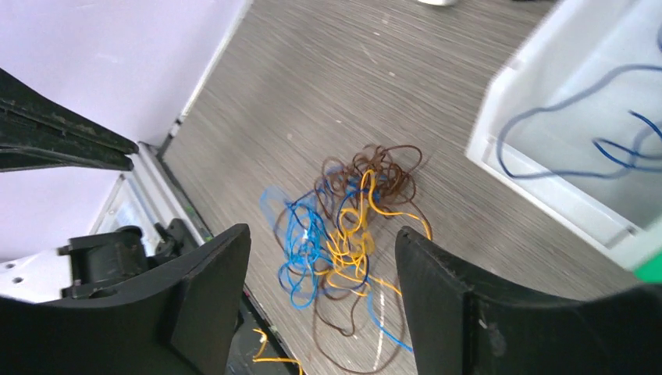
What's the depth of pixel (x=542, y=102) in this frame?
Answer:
Around 25 cm
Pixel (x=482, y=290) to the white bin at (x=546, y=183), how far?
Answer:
Around 17 cm
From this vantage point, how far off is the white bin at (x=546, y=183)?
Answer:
Around 21 cm
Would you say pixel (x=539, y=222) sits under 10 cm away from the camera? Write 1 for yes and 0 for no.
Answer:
0
